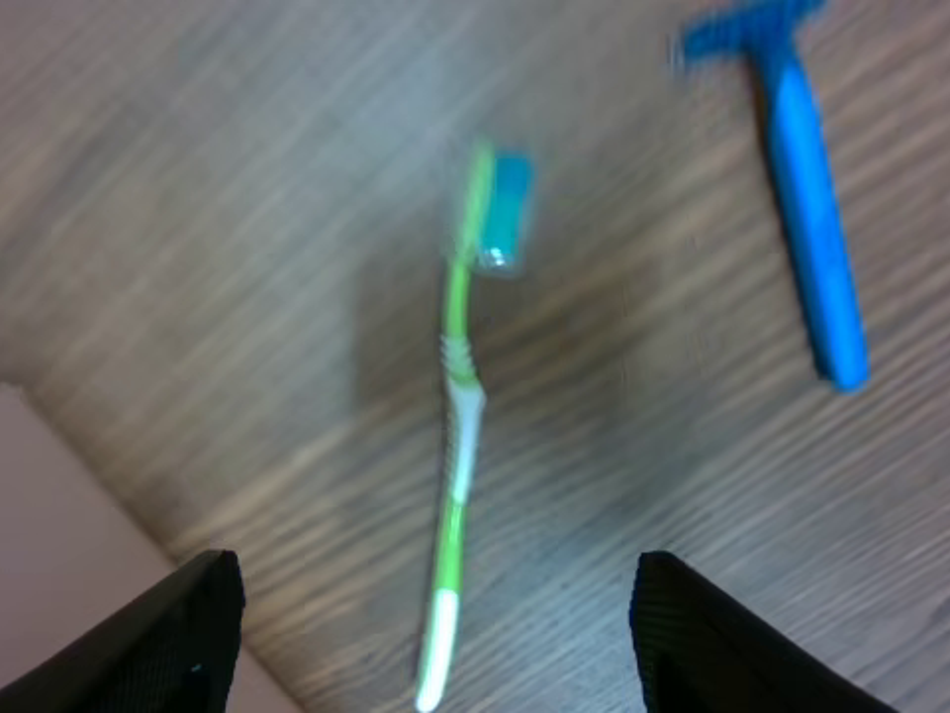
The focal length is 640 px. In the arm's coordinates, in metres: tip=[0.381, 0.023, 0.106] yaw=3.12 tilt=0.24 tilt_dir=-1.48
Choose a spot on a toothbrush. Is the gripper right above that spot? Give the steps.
Toothbrush: pixel (485, 246)
Going straight down, the gripper lands at: (437, 393)
Error right in the image ≈ 0.014 m
Error up in the image ≈ 0.047 m
Image right, in the arm's axes = (cos(yaw), sin(yaw)) = (cos(3.12), sin(3.12)) = (-1.000, 0.022)
Image up, in the arm's axes = (-sin(yaw), cos(yaw)) = (-0.022, -1.000)
Move = error right * image right + error up * image up = 0.014 * (-1.000, 0.022) + 0.047 * (-0.022, -1.000) = (-0.015, -0.047) m
New position = tip + move = (0.381, 0.023) + (-0.015, -0.047) = (0.366, -0.024) m
Distance to move = sqrt((-0.015)^2 + (-0.047)^2) = 0.049 m
Lined up (within 0.02 m)? 0.049 >= 0.02, so no
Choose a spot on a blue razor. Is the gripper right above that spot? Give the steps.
Blue razor: pixel (751, 30)
Going straight down, the gripper lands at: (437, 393)
Error right in the image ≈ 0.089 m
Error up in the image ≈ 0.109 m
Image right, in the arm's axes = (cos(yaw), sin(yaw)) = (cos(3.12), sin(3.12)) = (-1.000, 0.022)
Image up, in the arm's axes = (-sin(yaw), cos(yaw)) = (-0.022, -1.000)
Move = error right * image right + error up * image up = 0.089 * (-1.000, 0.022) + 0.109 * (-0.022, -1.000) = (-0.091, -0.107) m
New position = tip + move = (0.381, 0.023) + (-0.091, -0.107) = (0.290, -0.084) m
Distance to move = sqrt((-0.091)^2 + (-0.107)^2) = 0.140 m
Lined up (within 0.02 m)? 0.140 >= 0.02, so no
